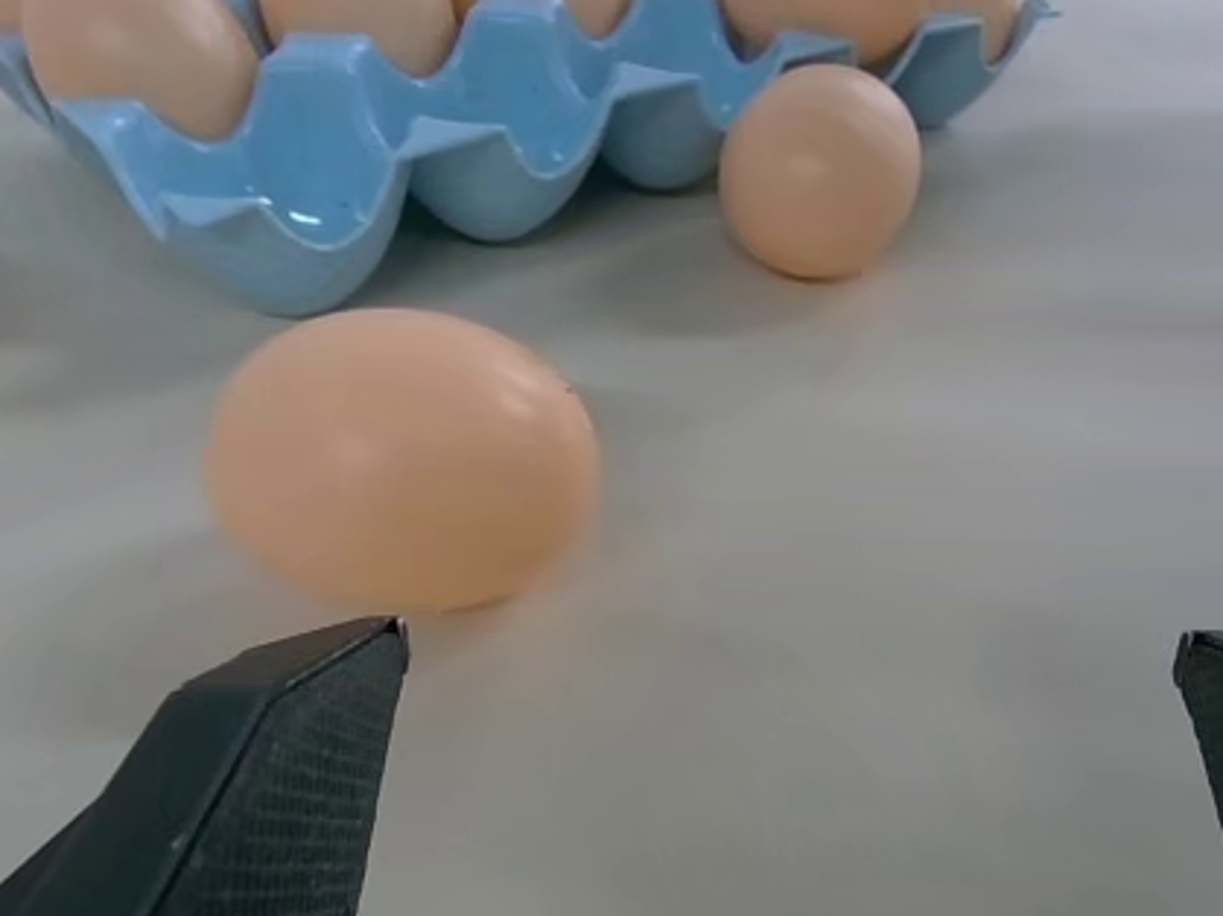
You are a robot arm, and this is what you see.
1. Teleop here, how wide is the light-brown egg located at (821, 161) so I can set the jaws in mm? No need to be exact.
Best guess: 42 mm.
